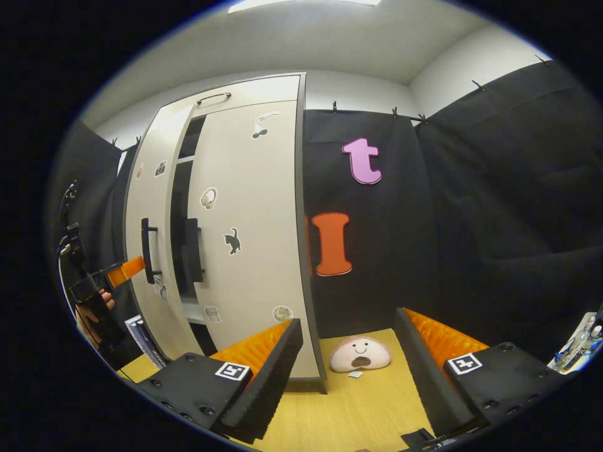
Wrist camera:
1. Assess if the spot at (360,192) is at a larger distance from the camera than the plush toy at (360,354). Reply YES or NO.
YES.
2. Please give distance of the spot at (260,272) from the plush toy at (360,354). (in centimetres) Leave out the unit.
56.5
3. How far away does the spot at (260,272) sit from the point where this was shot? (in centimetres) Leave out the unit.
40.8
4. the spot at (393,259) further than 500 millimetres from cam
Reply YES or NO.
YES.
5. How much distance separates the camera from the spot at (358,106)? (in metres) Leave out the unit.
1.216
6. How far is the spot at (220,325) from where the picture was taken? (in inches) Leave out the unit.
16.1
